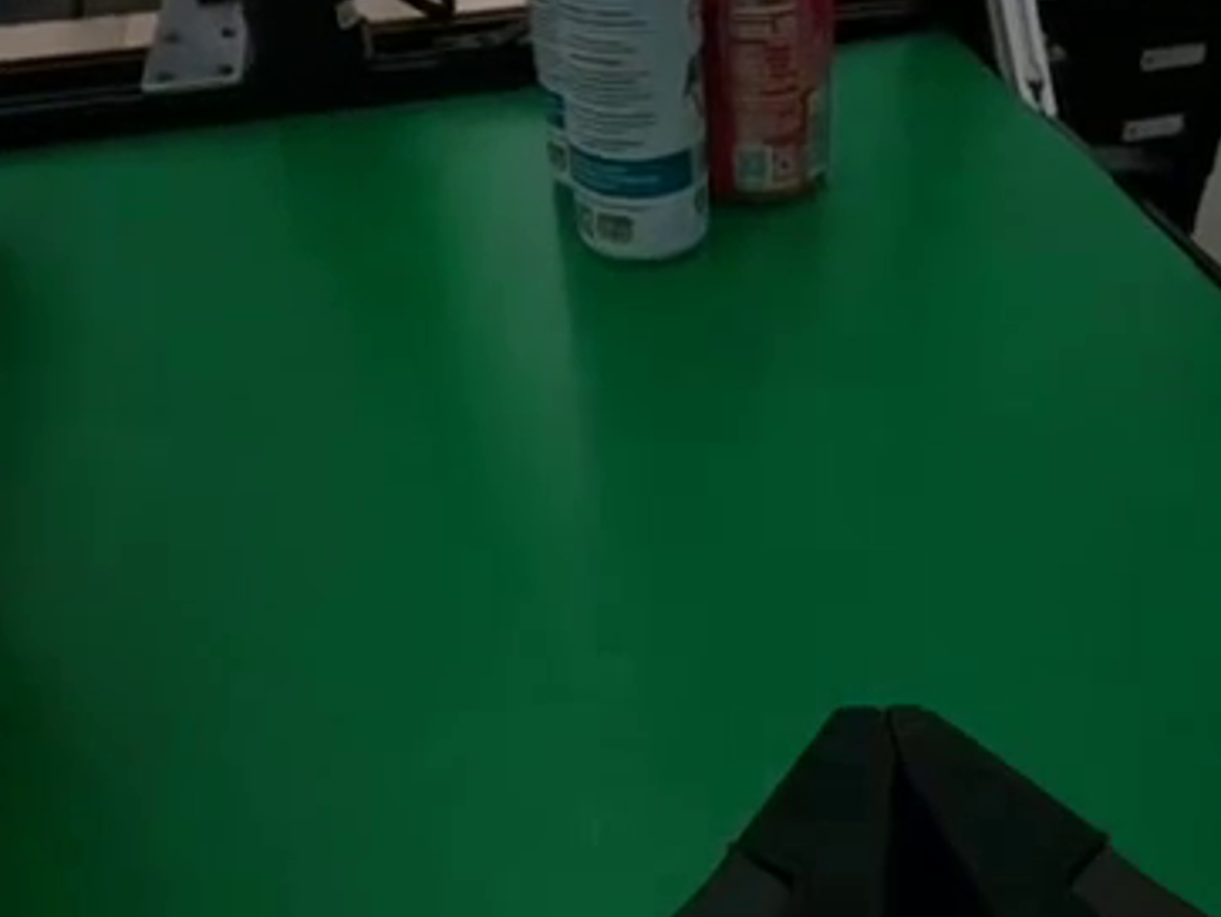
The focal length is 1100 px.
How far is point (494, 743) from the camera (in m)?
0.299
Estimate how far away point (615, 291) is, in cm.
45.1
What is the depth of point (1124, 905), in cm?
6.6
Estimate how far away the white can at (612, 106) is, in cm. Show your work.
Physical span ~ 5.2 cm
Opposite edges: (565, 111), (699, 98)
Span in the image = sqrt((699 - 565)**2 + (111 - 98)**2) = 135 px
Depth = focal length * physical span / span in the image = 1100 * 5.2 / 135 = 42.4 cm
